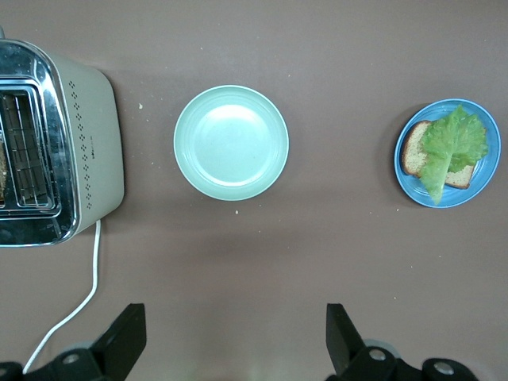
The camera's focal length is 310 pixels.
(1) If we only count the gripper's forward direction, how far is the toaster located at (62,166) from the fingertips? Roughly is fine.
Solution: Roughly 0.21 m
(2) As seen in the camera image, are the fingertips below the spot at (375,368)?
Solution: No
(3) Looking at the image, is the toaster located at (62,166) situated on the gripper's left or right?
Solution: Left
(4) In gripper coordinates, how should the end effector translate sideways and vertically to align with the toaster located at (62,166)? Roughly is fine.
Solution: 0.23 m to the left, 0.08 m up
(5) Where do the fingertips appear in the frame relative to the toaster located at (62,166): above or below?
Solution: Below
